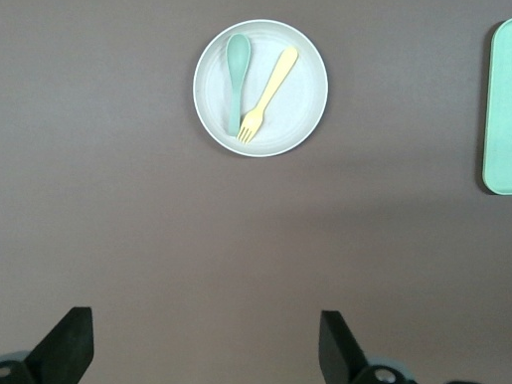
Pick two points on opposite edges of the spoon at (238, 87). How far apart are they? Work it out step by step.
Physical span ≈ 13.4 cm
Opposite edges: (238, 34), (238, 126)
Span in pixels = 126 − 34 = 92 px
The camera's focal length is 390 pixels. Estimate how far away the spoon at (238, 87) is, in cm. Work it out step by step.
Depth = focal length × physical span ÷ span in pixels = 390 × 13.4 ÷ 92 = 56.8 cm
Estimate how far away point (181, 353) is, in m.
0.651
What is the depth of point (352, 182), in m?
0.608
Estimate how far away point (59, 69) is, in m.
0.589
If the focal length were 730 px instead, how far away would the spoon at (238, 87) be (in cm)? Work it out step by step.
Depth = focal length × physical span ÷ span in pixels = 730 × 13.4 ÷ 92 = 106.3 cm
